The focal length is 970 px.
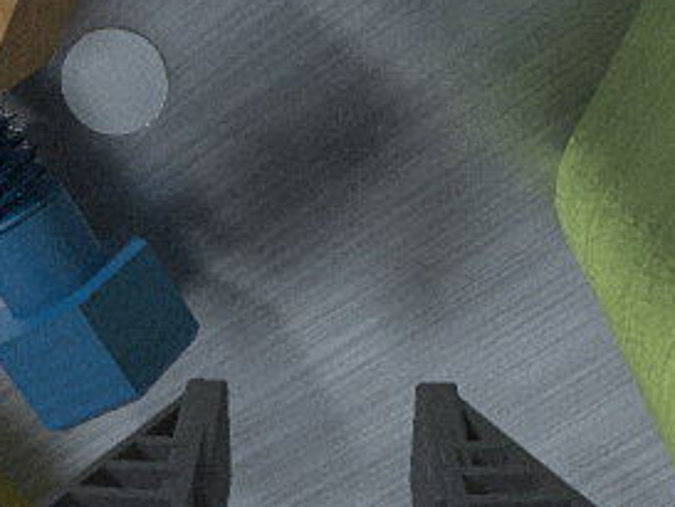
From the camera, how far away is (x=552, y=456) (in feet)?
0.623

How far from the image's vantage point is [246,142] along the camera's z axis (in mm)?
165

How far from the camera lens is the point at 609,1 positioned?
6.04 inches

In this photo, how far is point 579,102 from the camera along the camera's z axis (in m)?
0.161

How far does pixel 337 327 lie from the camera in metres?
0.179

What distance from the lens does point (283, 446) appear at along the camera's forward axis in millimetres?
190
